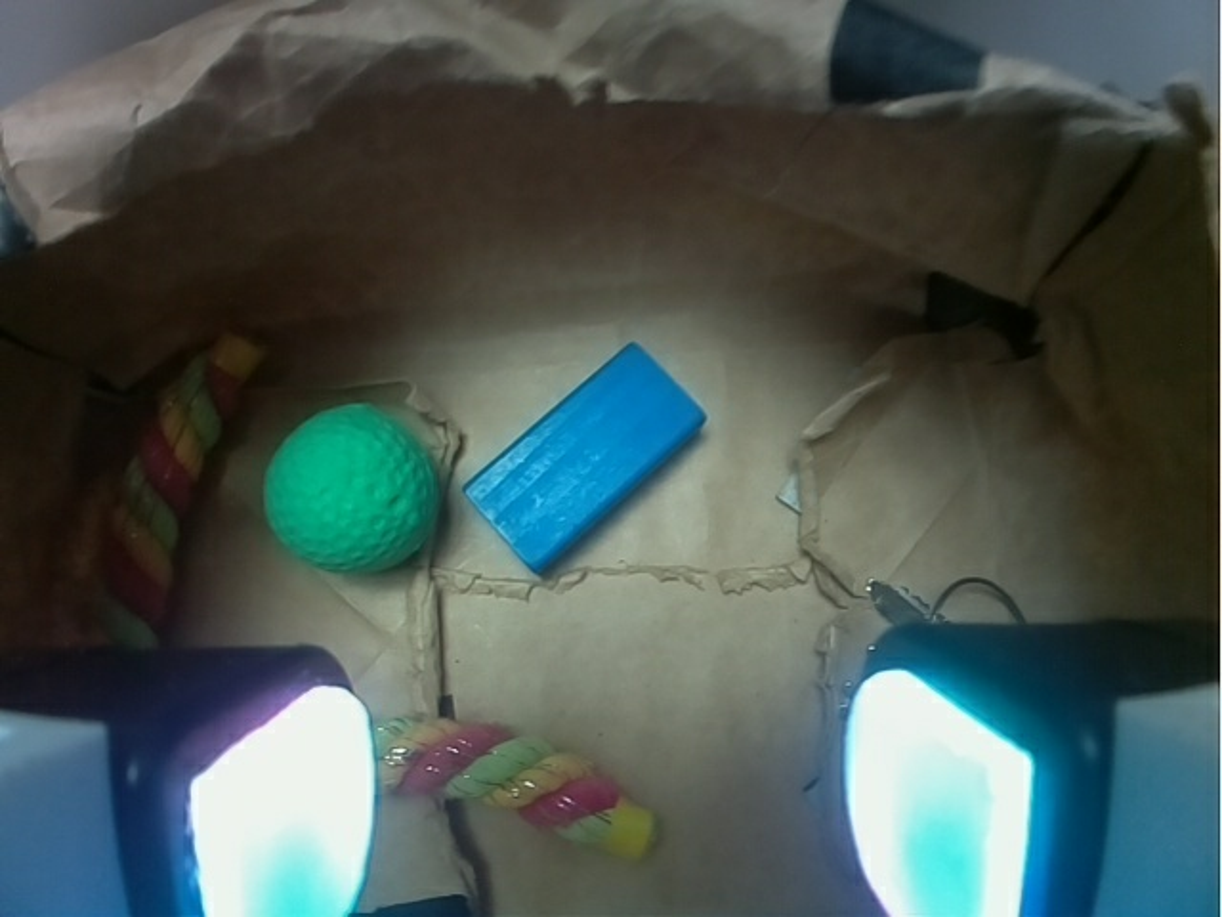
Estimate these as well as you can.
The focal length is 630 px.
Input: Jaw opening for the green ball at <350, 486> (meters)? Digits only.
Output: 0.040
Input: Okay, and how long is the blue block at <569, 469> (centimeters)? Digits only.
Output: 6.1
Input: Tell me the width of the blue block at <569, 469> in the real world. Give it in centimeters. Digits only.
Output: 3.0
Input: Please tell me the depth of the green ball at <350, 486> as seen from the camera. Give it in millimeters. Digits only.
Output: 140
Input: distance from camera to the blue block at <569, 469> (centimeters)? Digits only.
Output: 16.6
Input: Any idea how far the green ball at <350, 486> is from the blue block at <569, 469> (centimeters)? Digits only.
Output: 5.5
